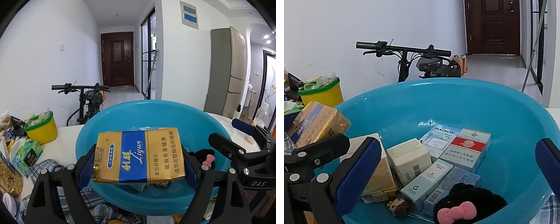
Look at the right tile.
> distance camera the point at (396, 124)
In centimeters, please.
Approx. 36.8 centimeters
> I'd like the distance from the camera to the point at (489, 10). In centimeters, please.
Approx. 326.3 centimeters
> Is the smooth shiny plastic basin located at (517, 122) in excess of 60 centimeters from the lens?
Nope
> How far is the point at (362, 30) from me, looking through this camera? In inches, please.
Approx. 42.2 inches
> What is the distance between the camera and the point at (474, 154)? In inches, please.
Approx. 10.6 inches
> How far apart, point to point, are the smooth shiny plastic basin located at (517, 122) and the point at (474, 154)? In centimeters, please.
Approx. 8.2 centimeters
